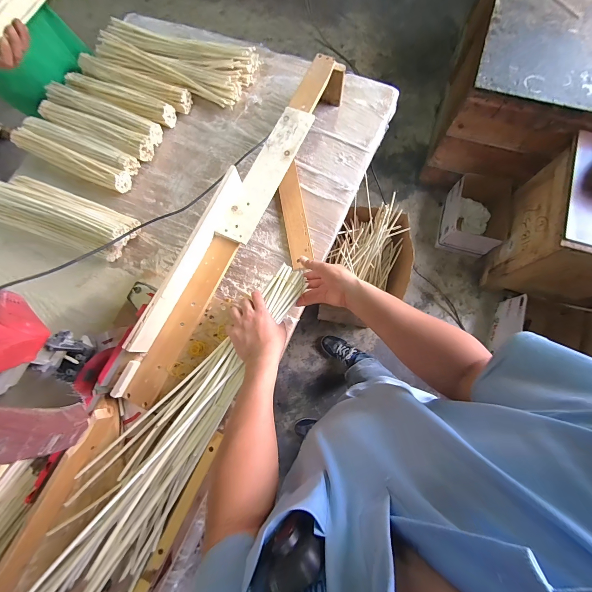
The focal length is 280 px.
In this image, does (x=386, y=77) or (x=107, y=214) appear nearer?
(x=107, y=214)

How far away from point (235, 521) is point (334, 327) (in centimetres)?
115.4

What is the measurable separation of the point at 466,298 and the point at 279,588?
1.549m

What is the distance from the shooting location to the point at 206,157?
2.705 ft

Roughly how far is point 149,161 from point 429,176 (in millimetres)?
1401

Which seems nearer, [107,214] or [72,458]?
[72,458]

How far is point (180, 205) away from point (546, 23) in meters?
1.657

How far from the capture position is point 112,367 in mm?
544

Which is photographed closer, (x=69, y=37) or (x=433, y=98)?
(x=69, y=37)

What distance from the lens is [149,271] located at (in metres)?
0.753

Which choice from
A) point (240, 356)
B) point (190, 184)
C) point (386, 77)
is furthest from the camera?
point (386, 77)

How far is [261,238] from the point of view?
2.477ft

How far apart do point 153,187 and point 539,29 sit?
5.389 ft

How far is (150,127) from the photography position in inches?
31.74

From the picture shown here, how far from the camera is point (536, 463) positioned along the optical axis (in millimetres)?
189

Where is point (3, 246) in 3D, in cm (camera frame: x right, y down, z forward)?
(-84.0, -14.2, 79.1)

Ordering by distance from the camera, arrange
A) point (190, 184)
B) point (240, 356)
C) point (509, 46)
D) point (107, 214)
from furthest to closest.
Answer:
point (509, 46) → point (190, 184) → point (107, 214) → point (240, 356)

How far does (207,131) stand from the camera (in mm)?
832

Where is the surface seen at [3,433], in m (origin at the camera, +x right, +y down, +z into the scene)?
(-0.306, 0.144, 0.289)

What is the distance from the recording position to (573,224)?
1.047m

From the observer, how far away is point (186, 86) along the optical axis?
0.863m

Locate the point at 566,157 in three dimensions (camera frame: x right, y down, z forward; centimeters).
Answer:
(106.8, -54.5, 108.7)

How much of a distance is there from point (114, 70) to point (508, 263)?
64.96 inches
